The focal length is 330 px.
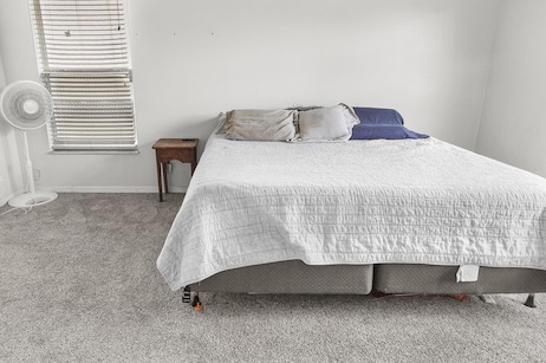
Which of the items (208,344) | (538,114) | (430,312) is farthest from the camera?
(538,114)

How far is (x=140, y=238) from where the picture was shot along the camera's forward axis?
2496mm

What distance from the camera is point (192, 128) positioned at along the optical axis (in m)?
3.28

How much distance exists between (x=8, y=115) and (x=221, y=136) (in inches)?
74.2

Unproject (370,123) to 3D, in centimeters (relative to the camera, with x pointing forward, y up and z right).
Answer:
(306, 53, 87)

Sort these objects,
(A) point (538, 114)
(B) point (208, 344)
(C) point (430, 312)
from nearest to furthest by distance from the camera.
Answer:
(B) point (208, 344)
(C) point (430, 312)
(A) point (538, 114)

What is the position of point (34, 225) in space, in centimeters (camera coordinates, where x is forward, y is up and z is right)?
(260, -36, -198)

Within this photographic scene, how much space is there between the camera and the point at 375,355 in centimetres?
157

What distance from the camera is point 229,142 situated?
263 cm

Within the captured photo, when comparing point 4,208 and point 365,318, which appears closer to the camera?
point 365,318

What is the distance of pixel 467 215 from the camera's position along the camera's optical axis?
169cm

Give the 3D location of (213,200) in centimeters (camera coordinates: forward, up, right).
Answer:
(159, -9, -30)

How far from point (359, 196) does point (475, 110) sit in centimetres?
250

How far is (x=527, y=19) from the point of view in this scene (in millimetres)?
2876

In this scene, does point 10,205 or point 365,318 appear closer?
point 365,318

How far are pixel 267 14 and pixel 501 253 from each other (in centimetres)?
258

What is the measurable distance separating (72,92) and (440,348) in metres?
3.52

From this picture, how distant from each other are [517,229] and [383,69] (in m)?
2.02

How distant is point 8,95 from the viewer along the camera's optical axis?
2.64m

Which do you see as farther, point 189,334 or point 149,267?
point 149,267

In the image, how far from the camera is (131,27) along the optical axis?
294 cm

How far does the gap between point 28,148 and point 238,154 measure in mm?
2480

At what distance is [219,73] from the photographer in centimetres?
314
